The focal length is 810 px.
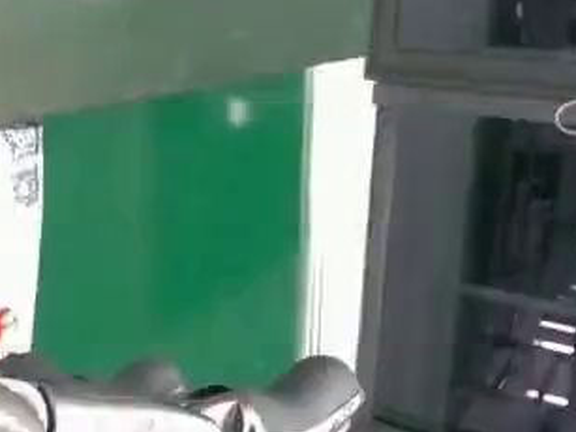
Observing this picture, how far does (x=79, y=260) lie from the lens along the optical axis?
0.540m

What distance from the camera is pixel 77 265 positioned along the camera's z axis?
0.539 m

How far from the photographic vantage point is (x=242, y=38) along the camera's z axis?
60.9 cm

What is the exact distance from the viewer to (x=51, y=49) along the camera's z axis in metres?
0.427

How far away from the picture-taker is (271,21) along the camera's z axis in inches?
25.35

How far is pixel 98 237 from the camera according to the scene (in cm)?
55.3

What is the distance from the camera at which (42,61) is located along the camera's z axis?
0.421 meters

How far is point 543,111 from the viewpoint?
2.355m

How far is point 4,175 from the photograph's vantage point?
0.427 metres
